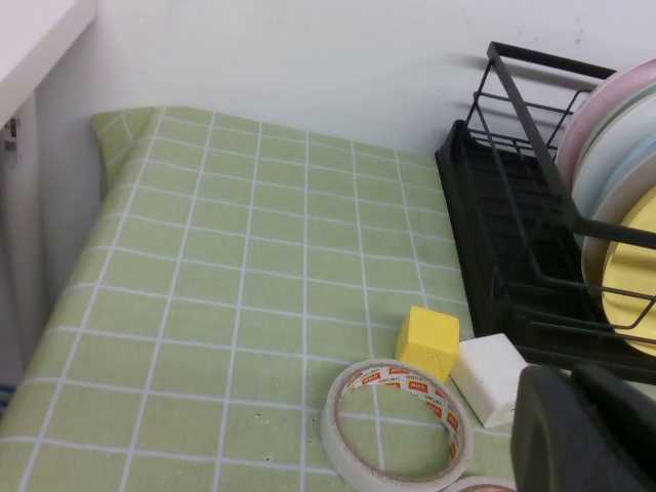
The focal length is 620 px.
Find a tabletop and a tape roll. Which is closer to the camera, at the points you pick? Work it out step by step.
Tabletop: at (226, 277), depth ≈ 46.9 cm
Tape roll: at (398, 420), depth ≈ 40.5 cm
Comparison: 40.5 < 46.9
Closer to the camera: tape roll
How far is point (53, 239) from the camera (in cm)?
76.9
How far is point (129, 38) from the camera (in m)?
0.624
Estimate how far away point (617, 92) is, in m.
0.523
